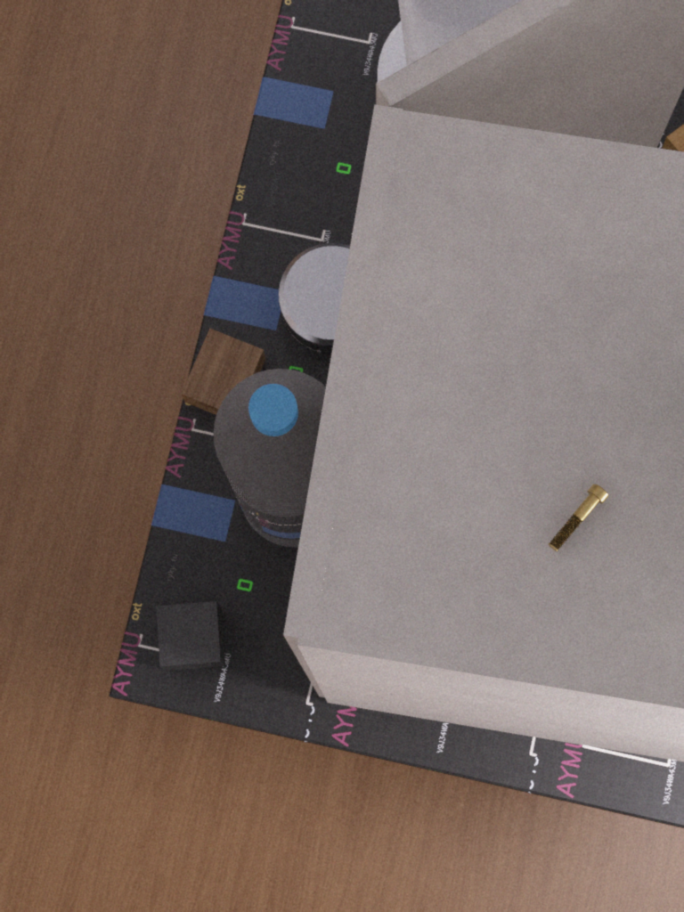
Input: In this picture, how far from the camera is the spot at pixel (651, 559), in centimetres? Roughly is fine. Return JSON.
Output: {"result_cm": 81}
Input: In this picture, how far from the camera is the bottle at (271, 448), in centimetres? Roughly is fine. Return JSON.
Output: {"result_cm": 109}
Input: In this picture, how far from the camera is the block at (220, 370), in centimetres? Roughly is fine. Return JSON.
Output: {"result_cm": 136}
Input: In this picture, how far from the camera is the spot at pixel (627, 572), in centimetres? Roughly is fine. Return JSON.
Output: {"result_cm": 81}
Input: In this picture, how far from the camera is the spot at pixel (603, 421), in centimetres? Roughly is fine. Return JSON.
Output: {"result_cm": 82}
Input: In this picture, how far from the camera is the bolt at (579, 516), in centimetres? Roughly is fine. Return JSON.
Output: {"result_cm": 80}
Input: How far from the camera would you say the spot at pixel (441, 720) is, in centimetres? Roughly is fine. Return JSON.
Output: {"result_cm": 132}
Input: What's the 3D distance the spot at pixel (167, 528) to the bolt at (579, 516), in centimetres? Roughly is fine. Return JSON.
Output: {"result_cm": 61}
